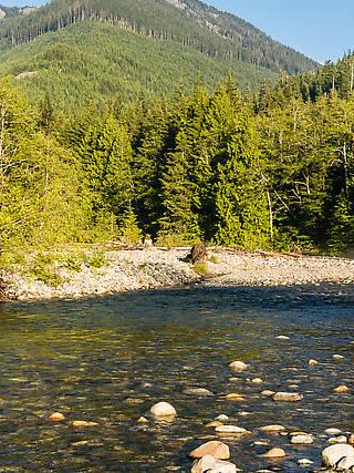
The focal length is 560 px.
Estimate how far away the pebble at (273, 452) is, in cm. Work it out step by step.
Edge pixels: (261, 454), (286, 453)
Physical size ≈ 34.6 cm
Apparent size = sqrt((286 - 261)^2 + (454 - 453)^2) = 25 px
Depth = focal length * physical size / apparent size = 560 * 34.6 / 25 = 775.0 cm
